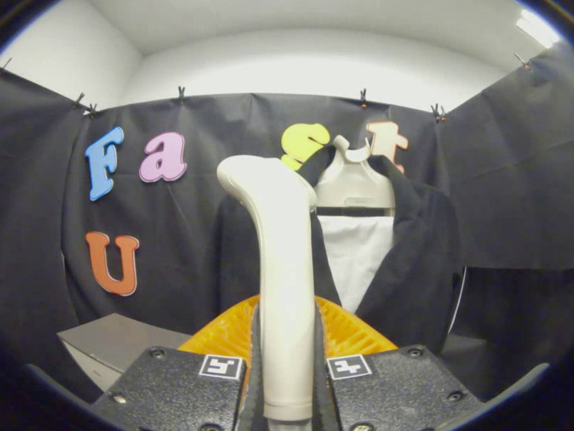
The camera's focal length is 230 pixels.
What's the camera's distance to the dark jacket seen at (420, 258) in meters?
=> 0.284
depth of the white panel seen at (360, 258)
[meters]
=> 0.299
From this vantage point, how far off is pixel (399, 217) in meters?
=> 0.300
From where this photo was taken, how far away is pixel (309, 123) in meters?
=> 0.800
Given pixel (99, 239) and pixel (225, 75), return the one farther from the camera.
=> pixel (225, 75)
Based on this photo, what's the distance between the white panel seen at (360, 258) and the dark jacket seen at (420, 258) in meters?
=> 0.091
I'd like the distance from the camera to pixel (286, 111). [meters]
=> 0.796
